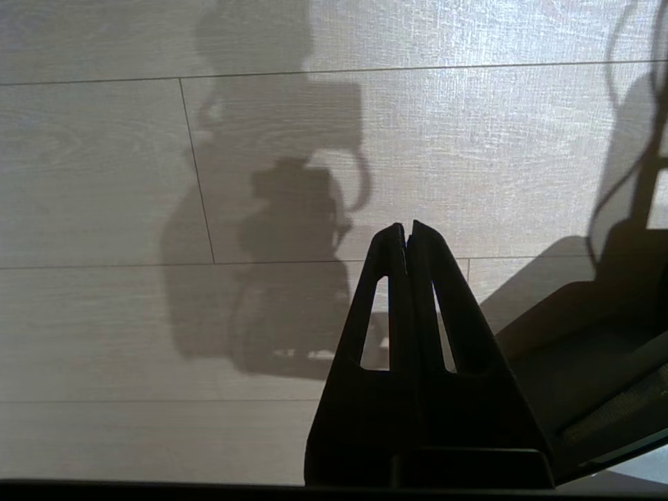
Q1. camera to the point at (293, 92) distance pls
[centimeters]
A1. The depth is 43.2 cm.

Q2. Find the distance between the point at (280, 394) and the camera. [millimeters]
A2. 583 mm, roughly.

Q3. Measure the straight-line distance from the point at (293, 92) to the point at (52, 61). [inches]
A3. Close to 9.0 in.

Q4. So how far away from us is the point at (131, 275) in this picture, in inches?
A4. Depth: 20.9 in.

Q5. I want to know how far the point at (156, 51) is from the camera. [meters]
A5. Approximately 0.430 m.

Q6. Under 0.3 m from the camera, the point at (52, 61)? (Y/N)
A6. N

